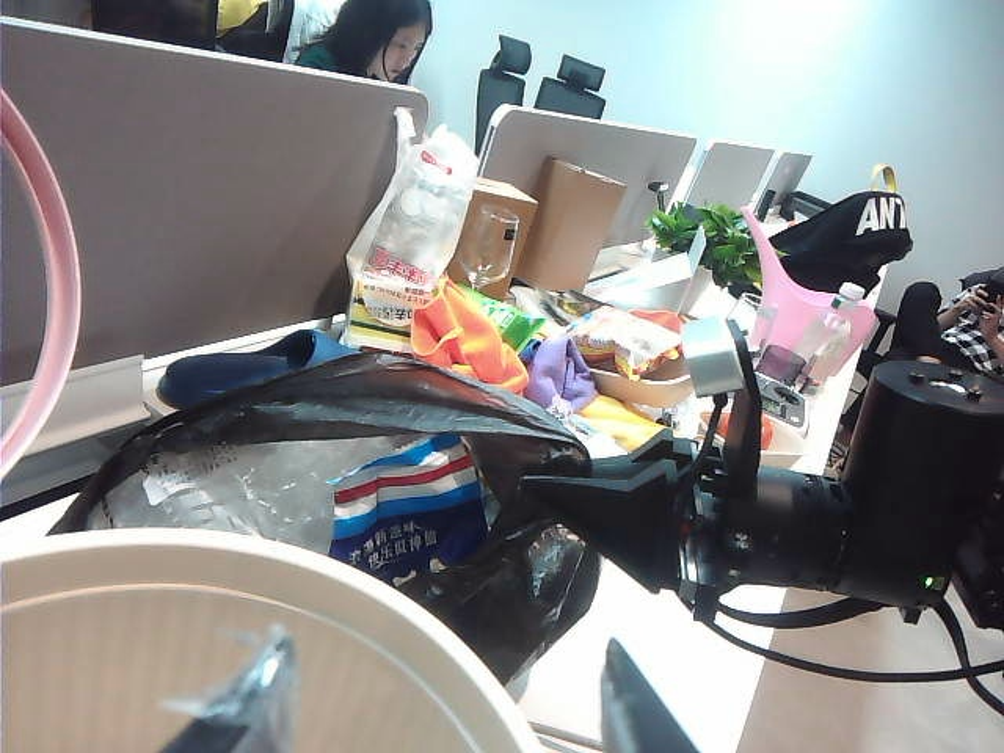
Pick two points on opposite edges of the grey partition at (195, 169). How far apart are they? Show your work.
Real span ~ 32.5 cm
Edge pixels: (164, 354), (215, 54)
Span in the image = sqrt((215 - 164)**2 + (354 - 54)**2) = 304 px
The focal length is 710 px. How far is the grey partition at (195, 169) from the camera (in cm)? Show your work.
Depth = focal length * real span / span in the image = 710 * 32.5 / 304 = 75.9 cm
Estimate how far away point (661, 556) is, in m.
0.34
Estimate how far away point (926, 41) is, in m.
4.00
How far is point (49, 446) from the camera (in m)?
0.66
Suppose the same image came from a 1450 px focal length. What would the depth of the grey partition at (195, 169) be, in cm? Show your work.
Depth = focal length * real span / span in the image = 1450 * 32.5 / 304 = 155.0 cm
